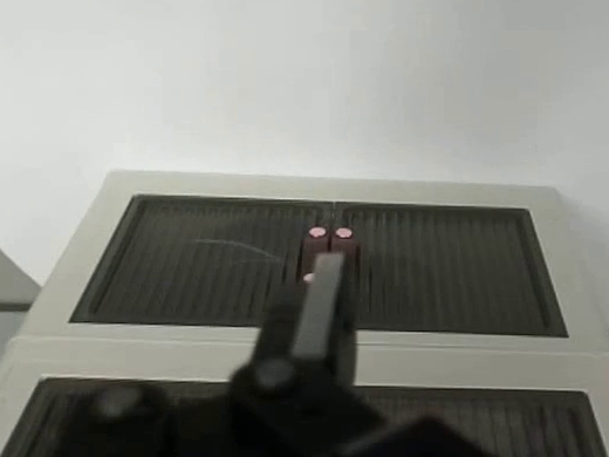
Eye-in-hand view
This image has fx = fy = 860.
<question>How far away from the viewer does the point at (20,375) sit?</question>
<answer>669 millimetres.</answer>
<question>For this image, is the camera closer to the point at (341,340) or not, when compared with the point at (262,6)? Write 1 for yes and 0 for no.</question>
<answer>1</answer>
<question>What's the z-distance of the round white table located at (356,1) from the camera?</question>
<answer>Roughly 797 millimetres from the viewpoint.</answer>
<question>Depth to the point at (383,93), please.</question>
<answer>The point at (383,93) sits about 844 millimetres away.</answer>
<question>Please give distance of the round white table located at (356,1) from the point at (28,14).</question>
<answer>303 millimetres</answer>
